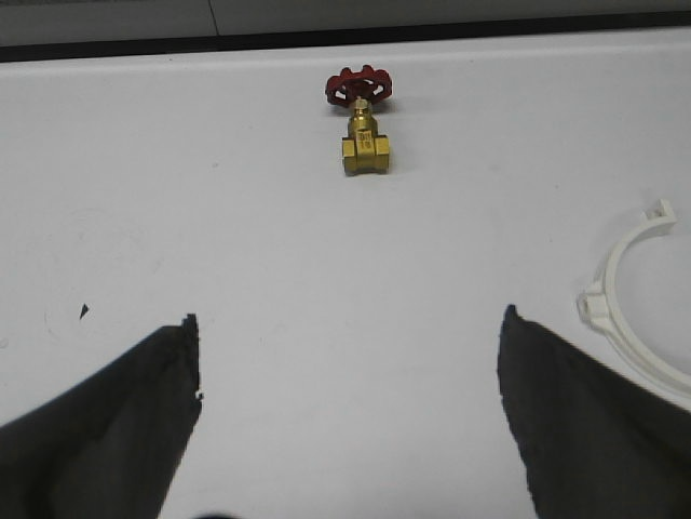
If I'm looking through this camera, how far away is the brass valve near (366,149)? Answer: 387 millimetres
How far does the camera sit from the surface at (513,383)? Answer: 108 millimetres
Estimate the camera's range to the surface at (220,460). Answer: 313 millimetres
